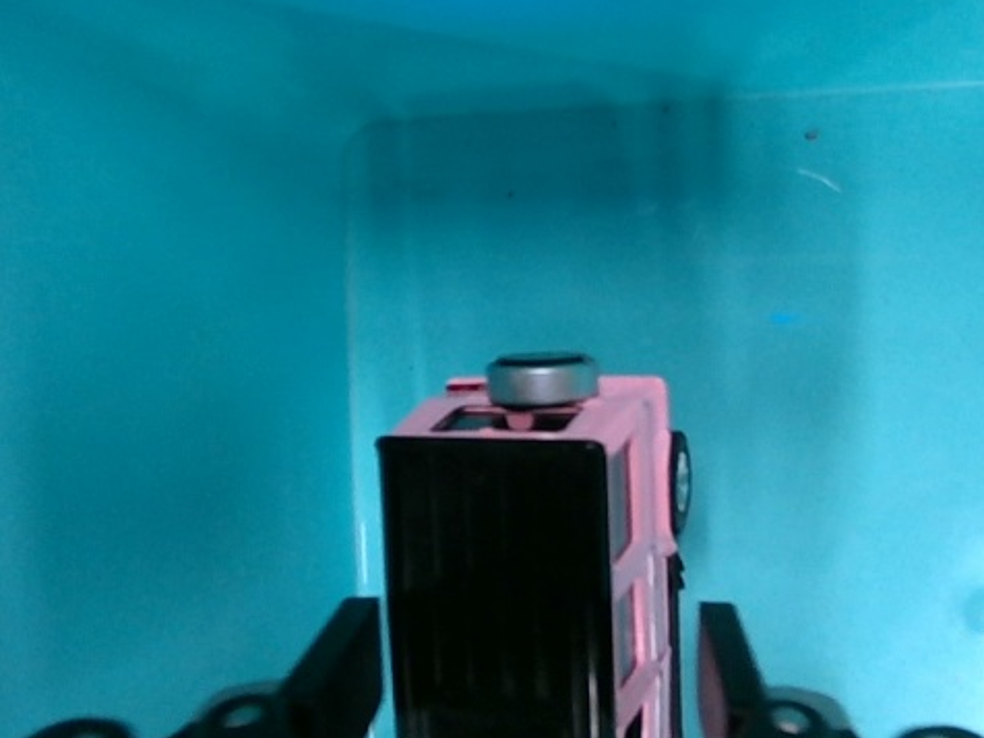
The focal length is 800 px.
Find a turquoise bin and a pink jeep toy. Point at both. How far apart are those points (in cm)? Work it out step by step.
Turquoise bin: at (850, 143), depth: about 17.0 cm
Pink jeep toy: at (538, 480), depth: about 12.7 cm
Gap in the image plane: about 9.0 cm
Depth gap = 17.0 - 12.7 = 4.3 cm
Total distance = sqrt(gap in the image plane^2 + depth gap^2) = sqrt(9.0^2 + 4.3^2) = 10.0 cm
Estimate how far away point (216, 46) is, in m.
0.14
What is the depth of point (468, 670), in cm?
13.2
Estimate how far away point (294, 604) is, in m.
0.18
